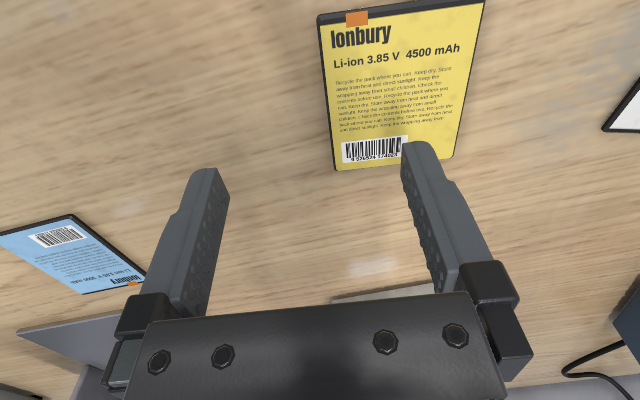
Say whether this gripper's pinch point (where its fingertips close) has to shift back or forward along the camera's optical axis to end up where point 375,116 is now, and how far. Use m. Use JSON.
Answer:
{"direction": "forward", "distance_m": 0.023}

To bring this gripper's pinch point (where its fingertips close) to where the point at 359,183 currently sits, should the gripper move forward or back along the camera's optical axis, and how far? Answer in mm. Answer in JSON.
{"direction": "forward", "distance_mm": 58}

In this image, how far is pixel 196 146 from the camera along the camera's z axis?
16.6 centimetres

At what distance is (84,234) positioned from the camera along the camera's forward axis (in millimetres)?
205

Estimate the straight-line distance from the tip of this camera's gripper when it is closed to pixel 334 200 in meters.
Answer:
0.07

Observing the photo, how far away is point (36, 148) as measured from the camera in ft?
0.54

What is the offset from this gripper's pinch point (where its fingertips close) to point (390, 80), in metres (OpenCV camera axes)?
(0.033, -0.039, 0.011)

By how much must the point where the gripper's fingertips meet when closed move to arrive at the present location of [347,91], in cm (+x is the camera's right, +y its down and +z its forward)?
(1.5, -3.6, 1.4)

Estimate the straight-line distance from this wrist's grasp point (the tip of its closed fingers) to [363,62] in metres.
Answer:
0.05

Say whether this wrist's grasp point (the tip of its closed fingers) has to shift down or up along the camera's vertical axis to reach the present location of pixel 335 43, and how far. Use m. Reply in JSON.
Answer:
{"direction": "up", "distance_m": 0.049}

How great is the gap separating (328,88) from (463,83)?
5.8 centimetres

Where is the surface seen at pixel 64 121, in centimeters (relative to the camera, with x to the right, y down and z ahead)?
(-11.8, -3.6, 15.4)

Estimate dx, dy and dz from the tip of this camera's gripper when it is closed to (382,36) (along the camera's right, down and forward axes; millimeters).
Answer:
(28, -52, -2)

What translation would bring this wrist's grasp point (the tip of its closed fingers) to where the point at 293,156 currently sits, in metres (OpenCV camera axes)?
(-0.010, -0.011, 0.043)

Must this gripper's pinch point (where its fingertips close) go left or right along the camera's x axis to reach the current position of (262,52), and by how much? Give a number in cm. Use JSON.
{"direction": "left", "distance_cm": 2.0}

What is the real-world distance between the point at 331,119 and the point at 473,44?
64 mm

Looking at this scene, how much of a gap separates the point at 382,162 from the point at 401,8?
7.2 centimetres

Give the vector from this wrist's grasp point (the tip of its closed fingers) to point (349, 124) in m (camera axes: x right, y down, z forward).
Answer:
(0.017, -0.024, 0.026)

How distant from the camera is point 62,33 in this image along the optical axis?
127 mm

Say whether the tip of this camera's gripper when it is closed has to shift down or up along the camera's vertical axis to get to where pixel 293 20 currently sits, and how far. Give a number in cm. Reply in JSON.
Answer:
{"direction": "up", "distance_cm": 5.7}
